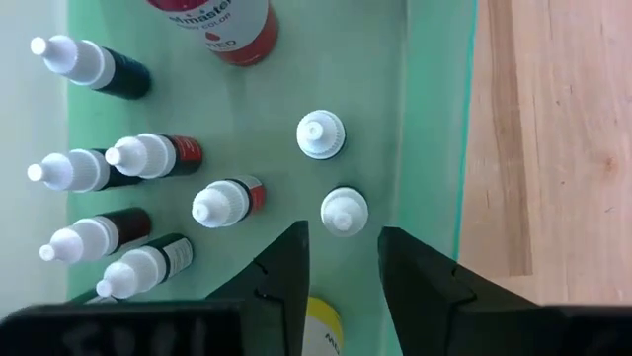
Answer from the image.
Question: The point at <170, 63> — depth?
Answer: 156 mm

Question: what depth is the yellow-topped bottle near <321, 326> at
Answer: 131 mm

Question: Estimate the real-world distance between the yellow-topped bottle near <321, 326> and the green tray near <431, 118>.
Answer: 103 mm

Question: How far is the point at <489, 152> from me, looking through this camera?
Answer: 144 mm

Question: Quick sanity check: the green tray near <431, 118> more than 200 mm out from the camera? Reply YES or NO.
Answer: NO

Question: What's the 3D distance the point at <246, 121> to the point at <554, 163>?
Answer: 143 mm

Question: Estimate how far the point at <458, 43> lies from the point at <170, 63> in the physical scene.
Answer: 136 mm

